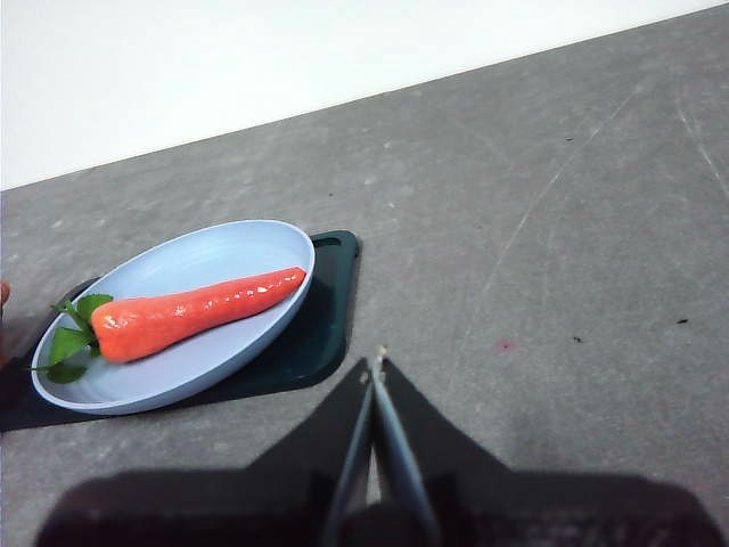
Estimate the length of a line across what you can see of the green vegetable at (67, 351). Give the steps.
True span ≈ 6.3 cm
Opposite edges: (58, 382), (85, 296)
Apparent span = sqrt((85 - 58)^2 + (382 - 296)^2) = 90 px
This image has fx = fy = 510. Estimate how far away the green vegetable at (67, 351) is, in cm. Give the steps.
Distance = focal length * true span / apparent span = 510 * 6.3 / 90 = 35.7 cm
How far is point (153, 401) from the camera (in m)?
0.290
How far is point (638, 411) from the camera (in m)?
0.232
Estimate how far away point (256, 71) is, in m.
0.728
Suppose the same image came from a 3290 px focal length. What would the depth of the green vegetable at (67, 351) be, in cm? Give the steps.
Distance = focal length * true span / apparent span = 3290 * 6.3 / 90 = 230.3 cm
